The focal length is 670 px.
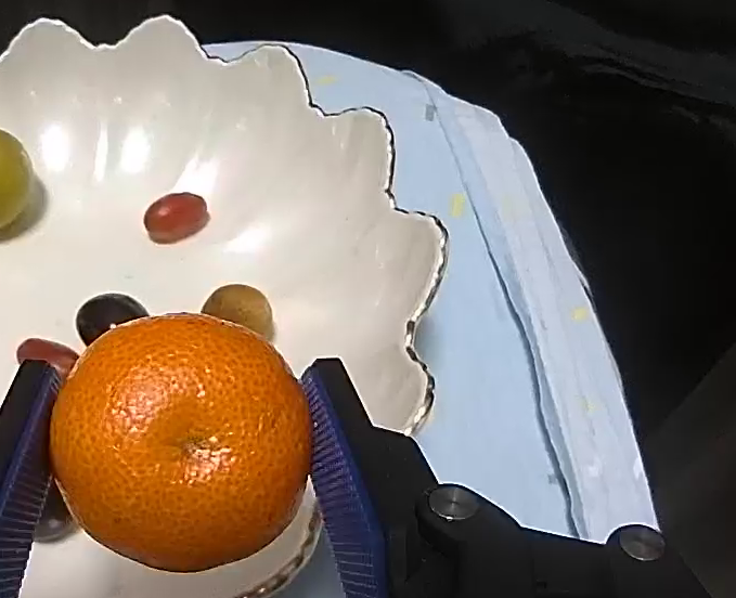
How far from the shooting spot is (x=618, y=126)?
38.5 centimetres

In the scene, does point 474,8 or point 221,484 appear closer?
point 221,484

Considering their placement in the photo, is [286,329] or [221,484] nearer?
[221,484]

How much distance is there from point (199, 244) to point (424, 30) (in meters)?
0.255

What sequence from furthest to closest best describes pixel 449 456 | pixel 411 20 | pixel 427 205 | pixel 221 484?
1. pixel 411 20
2. pixel 427 205
3. pixel 449 456
4. pixel 221 484

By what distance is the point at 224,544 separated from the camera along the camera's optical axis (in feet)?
0.325

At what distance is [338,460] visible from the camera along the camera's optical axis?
3.80 inches

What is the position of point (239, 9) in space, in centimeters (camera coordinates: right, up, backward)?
(-11.0, 26.3, -56.0)

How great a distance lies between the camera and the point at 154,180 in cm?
29.5

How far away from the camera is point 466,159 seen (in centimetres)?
34.1

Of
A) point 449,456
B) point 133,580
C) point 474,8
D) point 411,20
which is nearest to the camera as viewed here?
point 133,580

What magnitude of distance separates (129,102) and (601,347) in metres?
0.245

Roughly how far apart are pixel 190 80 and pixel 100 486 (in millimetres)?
239

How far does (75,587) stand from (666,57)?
1.220 feet

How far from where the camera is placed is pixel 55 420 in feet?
0.325

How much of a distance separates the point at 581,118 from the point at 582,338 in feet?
0.583

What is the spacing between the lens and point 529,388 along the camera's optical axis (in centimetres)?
27.0

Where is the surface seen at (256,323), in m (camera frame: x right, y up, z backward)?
(-0.041, -0.009, -0.243)

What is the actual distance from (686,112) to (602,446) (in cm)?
20.3

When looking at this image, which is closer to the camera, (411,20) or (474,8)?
(474,8)

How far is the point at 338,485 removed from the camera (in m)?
0.096

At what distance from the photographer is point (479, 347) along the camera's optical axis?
27.9cm

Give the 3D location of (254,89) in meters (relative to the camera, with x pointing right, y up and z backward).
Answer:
(-0.049, 0.093, -0.284)
